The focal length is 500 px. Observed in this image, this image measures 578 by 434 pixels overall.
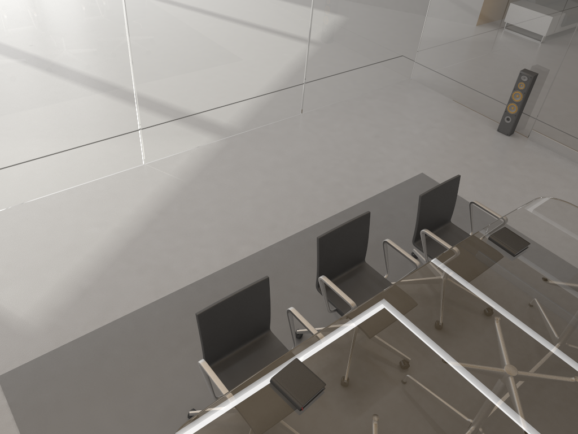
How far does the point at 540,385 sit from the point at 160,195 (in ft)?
10.3

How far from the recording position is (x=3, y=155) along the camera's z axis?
12.2 ft

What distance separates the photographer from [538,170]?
5.04m

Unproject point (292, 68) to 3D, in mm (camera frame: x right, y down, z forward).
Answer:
(32, -1509, 5097)

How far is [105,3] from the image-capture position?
3.60 meters

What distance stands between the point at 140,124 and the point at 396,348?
302 centimetres

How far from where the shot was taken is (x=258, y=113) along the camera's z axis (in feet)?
16.9

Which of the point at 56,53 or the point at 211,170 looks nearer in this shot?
the point at 56,53

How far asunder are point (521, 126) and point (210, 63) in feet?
11.4

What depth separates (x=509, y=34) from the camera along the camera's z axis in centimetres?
530

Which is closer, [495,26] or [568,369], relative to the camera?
[568,369]

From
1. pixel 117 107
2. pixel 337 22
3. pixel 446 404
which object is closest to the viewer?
pixel 446 404

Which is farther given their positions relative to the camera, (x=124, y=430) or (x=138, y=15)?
(x=138, y=15)

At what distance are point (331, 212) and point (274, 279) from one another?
93 centimetres

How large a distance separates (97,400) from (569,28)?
514 cm

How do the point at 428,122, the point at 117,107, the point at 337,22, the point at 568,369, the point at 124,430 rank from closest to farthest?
the point at 568,369
the point at 124,430
the point at 117,107
the point at 337,22
the point at 428,122

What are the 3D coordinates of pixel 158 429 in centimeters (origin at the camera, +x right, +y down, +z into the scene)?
(-71, 115, 270)

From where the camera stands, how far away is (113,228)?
390cm

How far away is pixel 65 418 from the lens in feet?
8.89

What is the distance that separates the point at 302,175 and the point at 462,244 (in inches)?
78.1

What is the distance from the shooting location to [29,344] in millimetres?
3046

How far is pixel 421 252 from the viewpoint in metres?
3.95

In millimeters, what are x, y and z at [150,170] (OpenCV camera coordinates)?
(-1252, -421, 4522)
